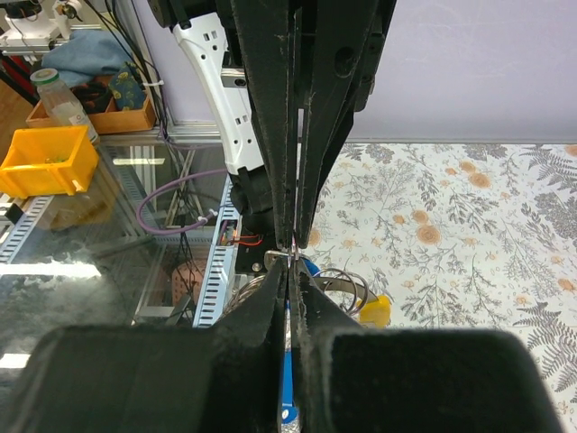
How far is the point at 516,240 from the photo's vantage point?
581 mm

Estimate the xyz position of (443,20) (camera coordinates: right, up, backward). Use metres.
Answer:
(0.271, 0.358, -0.624)

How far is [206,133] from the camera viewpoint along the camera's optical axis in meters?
0.797

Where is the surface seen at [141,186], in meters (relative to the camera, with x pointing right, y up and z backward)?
(-0.296, 0.068, -0.696)

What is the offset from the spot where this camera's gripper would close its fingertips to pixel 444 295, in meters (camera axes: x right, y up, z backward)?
(0.229, -0.093, -0.374)

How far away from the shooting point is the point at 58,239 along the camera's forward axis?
616 millimetres

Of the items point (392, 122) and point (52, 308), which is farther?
point (392, 122)

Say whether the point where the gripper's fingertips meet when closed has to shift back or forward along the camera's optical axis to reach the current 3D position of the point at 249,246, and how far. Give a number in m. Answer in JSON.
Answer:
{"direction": "forward", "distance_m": 0.433}

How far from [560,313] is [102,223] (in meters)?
0.752

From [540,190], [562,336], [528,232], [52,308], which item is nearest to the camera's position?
[562,336]

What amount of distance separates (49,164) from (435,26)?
0.738m

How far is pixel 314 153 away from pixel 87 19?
1289 mm

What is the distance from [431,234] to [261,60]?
536 mm

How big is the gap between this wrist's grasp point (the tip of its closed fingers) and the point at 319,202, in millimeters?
507

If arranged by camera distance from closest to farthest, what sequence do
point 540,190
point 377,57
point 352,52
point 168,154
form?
point 352,52 < point 377,57 < point 540,190 < point 168,154

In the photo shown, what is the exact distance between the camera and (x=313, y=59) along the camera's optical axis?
0.125 meters

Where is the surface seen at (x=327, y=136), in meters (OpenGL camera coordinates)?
(0.014, 0.033, -0.138)

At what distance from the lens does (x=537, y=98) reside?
73.0 cm

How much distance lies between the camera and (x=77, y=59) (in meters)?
0.847

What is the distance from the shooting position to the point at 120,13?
2.040ft

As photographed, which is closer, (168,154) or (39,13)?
(168,154)

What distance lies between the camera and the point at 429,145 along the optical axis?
0.743 meters

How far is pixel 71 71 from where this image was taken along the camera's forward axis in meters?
0.842

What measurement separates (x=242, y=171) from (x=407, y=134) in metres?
0.495

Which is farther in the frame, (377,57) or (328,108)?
(377,57)

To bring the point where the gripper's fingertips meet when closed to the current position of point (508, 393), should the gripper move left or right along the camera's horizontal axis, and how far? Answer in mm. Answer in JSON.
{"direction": "right", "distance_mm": 19}

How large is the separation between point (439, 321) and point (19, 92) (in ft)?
5.612
